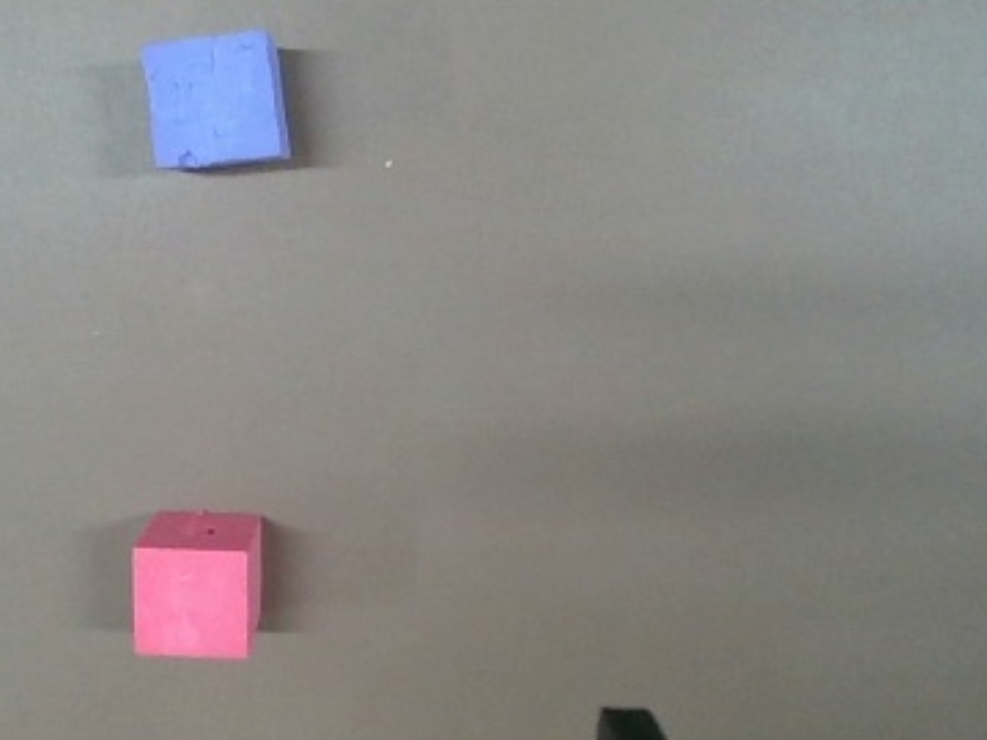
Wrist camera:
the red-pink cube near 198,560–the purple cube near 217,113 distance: 22.3 cm.
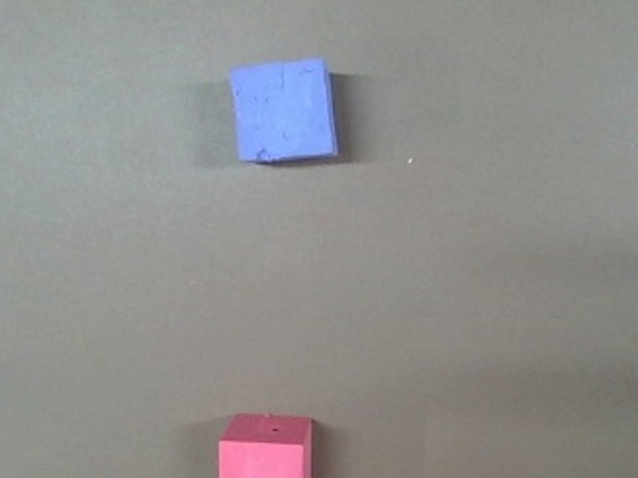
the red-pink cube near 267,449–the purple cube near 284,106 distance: 23.1 cm.
